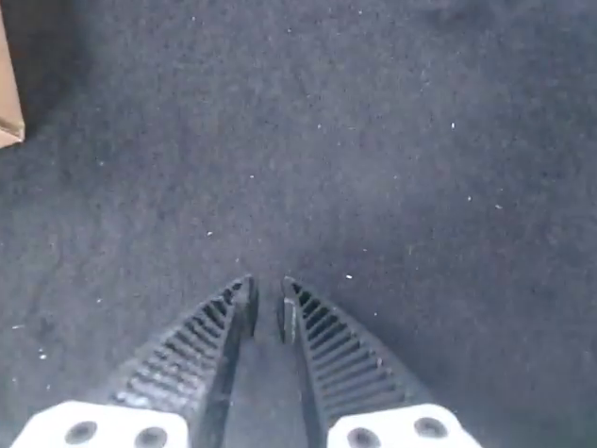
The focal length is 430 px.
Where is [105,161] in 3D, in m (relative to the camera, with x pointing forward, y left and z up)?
(0.150, 0.068, 0.022)

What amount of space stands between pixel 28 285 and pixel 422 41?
160 mm

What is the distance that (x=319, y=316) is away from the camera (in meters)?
0.11

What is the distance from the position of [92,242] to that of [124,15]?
82 mm

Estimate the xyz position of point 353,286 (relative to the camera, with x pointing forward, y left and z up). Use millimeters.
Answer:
(138, -18, -20)

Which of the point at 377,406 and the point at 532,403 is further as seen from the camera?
the point at 532,403

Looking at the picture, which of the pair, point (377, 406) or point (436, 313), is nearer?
point (377, 406)

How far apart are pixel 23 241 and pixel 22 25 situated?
79 millimetres

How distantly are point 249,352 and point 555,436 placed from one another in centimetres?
9.7

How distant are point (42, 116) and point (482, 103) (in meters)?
0.15

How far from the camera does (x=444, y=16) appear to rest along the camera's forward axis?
0.490 ft

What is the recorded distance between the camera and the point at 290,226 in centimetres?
14.1

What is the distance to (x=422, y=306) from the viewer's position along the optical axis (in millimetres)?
137

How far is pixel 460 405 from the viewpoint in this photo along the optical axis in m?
0.13

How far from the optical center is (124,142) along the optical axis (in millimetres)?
150

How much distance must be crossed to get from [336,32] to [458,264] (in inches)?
3.54

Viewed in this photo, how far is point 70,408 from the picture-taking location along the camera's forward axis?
79 mm

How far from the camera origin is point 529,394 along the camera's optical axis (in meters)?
0.13

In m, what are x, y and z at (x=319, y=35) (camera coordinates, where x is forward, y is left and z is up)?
(0.151, -0.007, 0.067)

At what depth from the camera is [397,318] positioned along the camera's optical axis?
13.7 centimetres
